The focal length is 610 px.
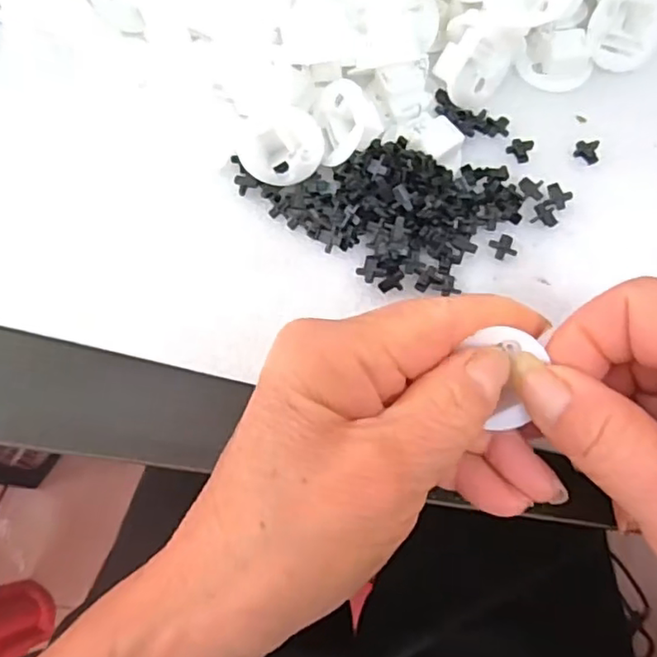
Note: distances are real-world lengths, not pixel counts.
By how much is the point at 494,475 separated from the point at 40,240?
7.83 inches

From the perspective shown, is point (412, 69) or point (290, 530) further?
point (412, 69)

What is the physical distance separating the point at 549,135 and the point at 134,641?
23.3 centimetres

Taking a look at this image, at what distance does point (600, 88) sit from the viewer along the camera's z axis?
259mm

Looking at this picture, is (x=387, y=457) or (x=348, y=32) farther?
(x=348, y=32)

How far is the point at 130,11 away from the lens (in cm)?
25.7

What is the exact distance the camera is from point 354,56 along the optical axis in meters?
0.243

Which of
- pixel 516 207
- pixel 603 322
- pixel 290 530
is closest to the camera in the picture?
pixel 290 530

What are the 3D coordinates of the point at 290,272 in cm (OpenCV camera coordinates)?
(-1.5, -2.2, 24.0)

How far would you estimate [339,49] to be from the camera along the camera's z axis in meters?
0.242

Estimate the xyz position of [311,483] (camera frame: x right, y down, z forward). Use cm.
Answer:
(-0.4, 3.8, 15.3)

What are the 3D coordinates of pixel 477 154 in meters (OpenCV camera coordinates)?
(0.061, -0.071, 0.249)

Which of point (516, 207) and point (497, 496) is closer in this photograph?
point (497, 496)

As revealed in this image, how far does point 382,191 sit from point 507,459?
0.353ft

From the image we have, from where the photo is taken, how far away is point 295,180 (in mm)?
243

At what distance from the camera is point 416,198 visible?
0.764ft

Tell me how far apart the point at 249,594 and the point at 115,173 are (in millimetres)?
179

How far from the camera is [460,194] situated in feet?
0.788

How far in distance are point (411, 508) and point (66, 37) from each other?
0.801 feet

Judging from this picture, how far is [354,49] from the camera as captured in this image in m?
0.242

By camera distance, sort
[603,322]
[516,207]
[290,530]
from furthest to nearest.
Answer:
[516,207]
[603,322]
[290,530]

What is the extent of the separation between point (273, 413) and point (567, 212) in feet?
0.495

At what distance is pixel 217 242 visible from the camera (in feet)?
0.801
